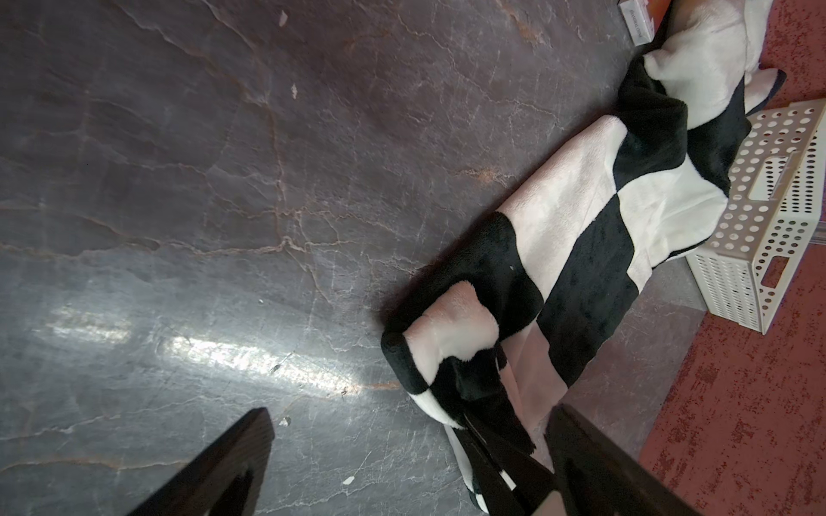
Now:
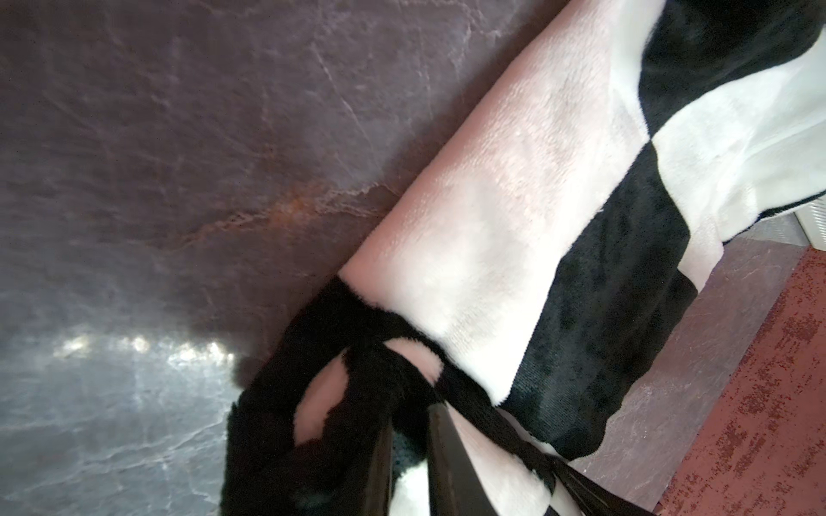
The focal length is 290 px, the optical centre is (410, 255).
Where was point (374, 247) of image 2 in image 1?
[509, 200]
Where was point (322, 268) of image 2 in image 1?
[486, 205]
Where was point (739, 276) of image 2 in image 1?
[663, 311]
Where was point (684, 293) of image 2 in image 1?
[631, 290]
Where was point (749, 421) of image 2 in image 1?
[675, 449]
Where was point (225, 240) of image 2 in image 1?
[465, 178]
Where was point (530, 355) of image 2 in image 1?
[555, 293]
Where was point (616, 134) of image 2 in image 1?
[602, 184]
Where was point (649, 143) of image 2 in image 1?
[616, 194]
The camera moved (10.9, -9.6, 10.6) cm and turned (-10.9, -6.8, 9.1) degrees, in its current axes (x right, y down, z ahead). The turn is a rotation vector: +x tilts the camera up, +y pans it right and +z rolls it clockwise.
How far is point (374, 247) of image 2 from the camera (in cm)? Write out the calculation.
Same point in image 1: (509, 200)
Lens distortion: small
Corrected for the turn = (509, 200) rotated by (10.9, 6.8, -9.1) degrees = (541, 116)
Disparity in x = 541 - 374 = 167 px
Pixels from centre = 541 - 410 = 131 px
Depth = (focal length * move right - pixels from centre * move ahead) / disparity = (290 * 10.9 - 131 * 10.6) / 167 = (3161 - 1388.6) / 167 = 1772.4 / 167 = 10.6 cm
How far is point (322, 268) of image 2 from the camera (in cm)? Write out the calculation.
Same point in image 1: (486, 205)
Lens distortion: small
Corrected for the turn = (486, 205) rotated by (10.9, 6.8, -9.1) degrees = (515, 127)
Disparity in x = 515 - 322 = 193 px
Pixels from centre = 515 - 410 = 105 px
Depth = (focal length * move right - pixels from centre * move ahead) / disparity = (290 * 10.9 - 105 * 10.6) / 193 = (3161 - 1113) / 193 = 2048 / 193 = 10.6 cm
